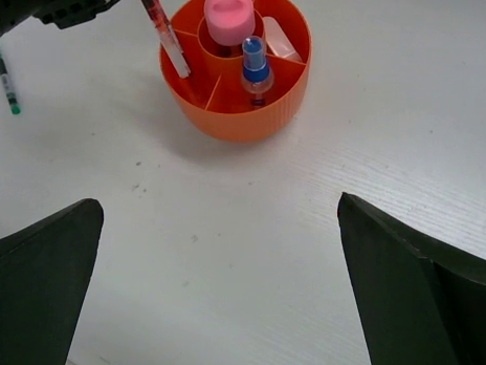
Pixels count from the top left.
### What is the depth value of the pinkish eraser? Tell me briefly.
33.9 cm or so.

### the orange organiser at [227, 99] less than 20 cm from the end effector fingertips
No.

### Tell me the sideways offset of the pinkish eraser relative to the end effector. Tell me briefly.
Close to 0.2 cm to the right.

